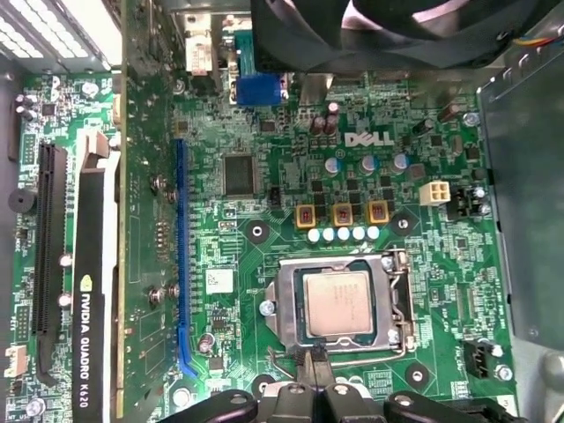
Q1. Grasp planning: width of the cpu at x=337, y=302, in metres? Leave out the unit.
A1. 0.03

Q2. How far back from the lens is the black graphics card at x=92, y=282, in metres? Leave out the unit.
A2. 0.10

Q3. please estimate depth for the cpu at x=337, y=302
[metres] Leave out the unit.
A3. 0.17

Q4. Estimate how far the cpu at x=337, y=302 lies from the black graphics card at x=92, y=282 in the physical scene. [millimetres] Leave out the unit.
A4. 108

